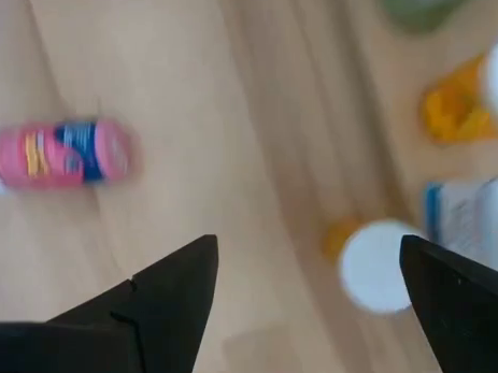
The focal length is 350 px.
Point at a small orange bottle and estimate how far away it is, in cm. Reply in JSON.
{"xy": [375, 266], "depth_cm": 16.8}
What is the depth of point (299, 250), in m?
0.23
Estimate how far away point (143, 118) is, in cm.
22.3
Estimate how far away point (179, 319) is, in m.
0.07
